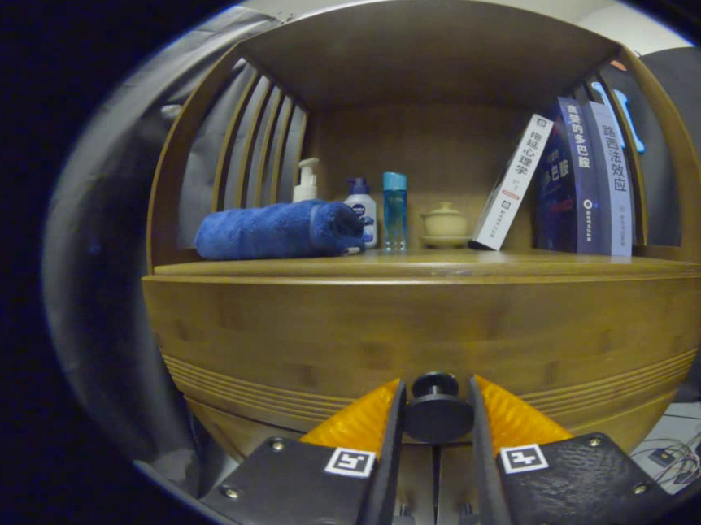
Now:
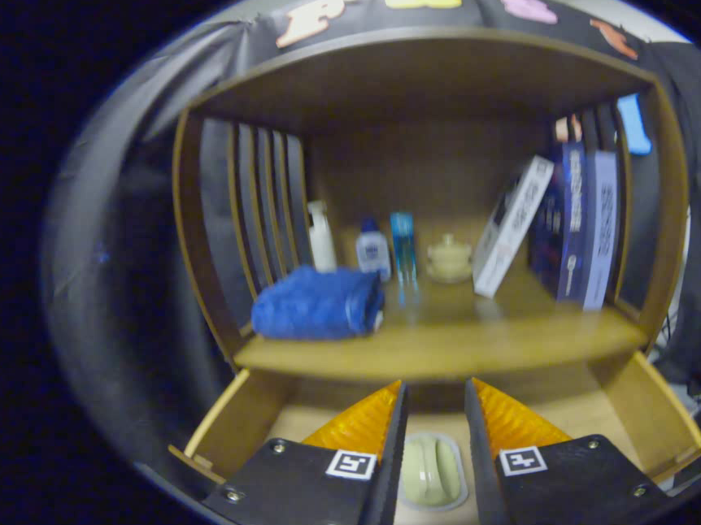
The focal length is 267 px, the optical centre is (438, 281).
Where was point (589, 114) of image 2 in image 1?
[579, 87]
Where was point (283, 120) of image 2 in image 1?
[297, 87]
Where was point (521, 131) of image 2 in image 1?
[519, 114]
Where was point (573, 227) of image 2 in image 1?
[583, 166]
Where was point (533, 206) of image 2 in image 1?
[537, 154]
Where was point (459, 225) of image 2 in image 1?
[458, 199]
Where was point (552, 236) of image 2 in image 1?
[561, 186]
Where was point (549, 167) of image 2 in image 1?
[548, 123]
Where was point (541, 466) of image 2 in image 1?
on the gripper
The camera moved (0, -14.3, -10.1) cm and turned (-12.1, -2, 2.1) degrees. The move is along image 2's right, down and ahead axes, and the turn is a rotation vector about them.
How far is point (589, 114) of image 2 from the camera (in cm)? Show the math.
In image 1: (579, 87)
Lens distortion: too large to triangulate
Estimated depth ≈ 29.6 cm
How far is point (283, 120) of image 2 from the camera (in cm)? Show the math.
In image 1: (297, 87)
Lens distortion: too large to triangulate
Estimated depth ≈ 30.2 cm
